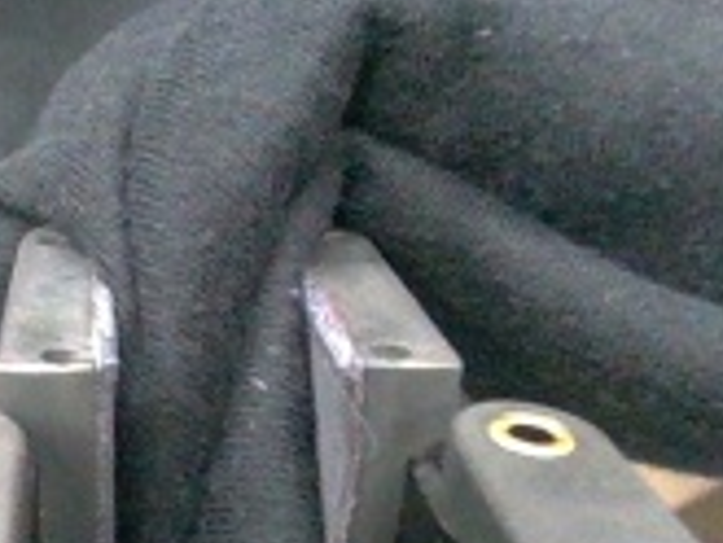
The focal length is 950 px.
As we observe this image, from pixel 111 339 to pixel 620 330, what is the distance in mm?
54

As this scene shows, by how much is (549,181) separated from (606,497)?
50 millimetres

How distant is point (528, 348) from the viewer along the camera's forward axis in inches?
4.41

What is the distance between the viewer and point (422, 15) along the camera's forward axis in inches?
4.37

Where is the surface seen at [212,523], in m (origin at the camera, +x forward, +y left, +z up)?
(0.091, 0.014, -0.025)

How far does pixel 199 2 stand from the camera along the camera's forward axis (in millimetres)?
112

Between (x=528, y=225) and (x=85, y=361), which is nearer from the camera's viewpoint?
(x=85, y=361)

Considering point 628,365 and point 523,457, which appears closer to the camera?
point 523,457

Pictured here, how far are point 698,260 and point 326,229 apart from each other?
1.74 inches

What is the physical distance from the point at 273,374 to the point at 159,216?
2.0cm

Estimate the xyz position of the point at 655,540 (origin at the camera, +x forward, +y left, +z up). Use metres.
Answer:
(0.070, -0.020, -0.019)

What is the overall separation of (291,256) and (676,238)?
0.046m

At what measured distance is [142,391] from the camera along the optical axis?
92 mm

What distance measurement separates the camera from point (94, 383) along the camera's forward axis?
0.080m

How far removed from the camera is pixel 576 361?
11.0cm

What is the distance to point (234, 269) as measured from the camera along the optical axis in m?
0.099

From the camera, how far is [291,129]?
10.3cm

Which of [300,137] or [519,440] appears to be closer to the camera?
[519,440]

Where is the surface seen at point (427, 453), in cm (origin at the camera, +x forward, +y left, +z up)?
(8.6, -0.5, -1.6)

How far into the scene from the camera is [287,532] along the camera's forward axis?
0.296 ft
